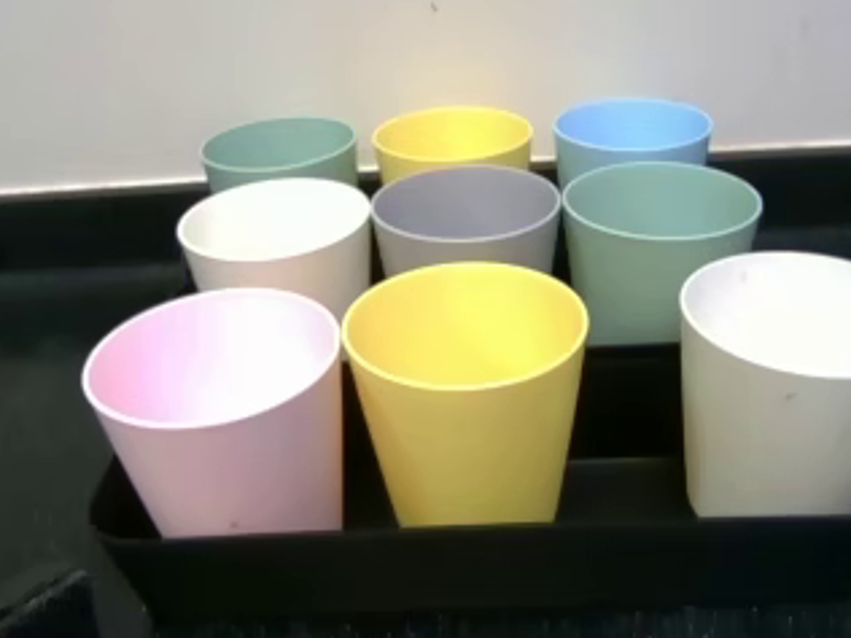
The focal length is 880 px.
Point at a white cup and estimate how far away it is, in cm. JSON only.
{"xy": [803, 378], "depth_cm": 24.2}
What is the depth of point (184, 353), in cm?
28.6
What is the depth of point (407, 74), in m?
0.480
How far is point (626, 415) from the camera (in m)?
0.339
